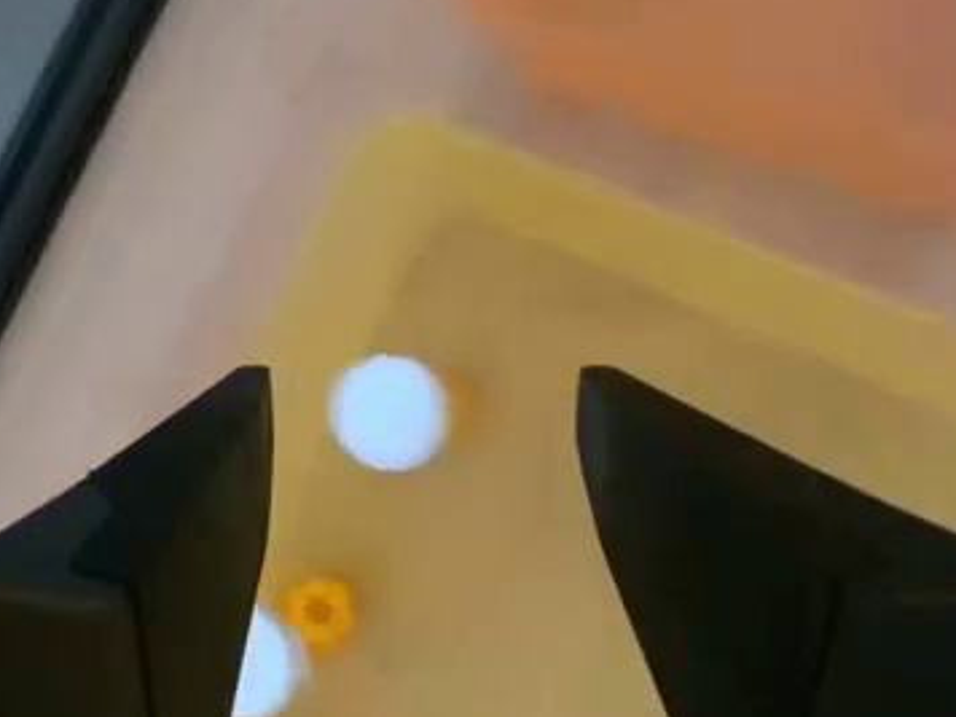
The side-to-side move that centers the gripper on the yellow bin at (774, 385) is 10.3 cm right.
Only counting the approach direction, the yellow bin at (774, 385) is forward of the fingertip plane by 11.1 cm.
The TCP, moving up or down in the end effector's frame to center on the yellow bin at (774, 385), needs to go 5.6 cm down.
